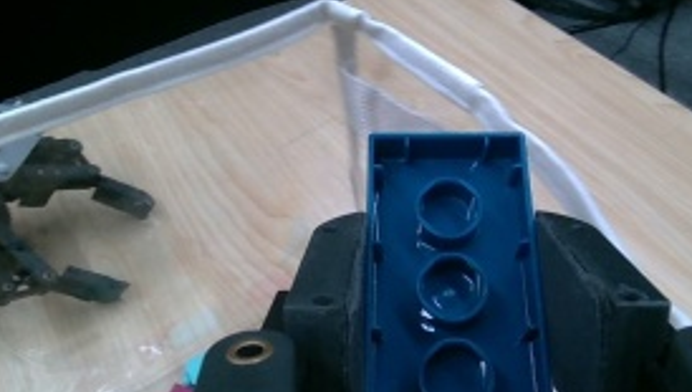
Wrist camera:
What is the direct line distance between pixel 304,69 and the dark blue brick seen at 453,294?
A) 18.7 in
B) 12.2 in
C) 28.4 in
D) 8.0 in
A
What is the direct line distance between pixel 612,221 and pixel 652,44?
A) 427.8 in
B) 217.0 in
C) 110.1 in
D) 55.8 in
D
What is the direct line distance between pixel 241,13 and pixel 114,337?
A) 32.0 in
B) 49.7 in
B
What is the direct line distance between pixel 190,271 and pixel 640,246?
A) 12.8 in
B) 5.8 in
A
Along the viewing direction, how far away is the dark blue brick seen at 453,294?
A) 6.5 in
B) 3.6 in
B
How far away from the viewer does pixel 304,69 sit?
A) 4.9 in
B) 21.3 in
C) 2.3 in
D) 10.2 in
B
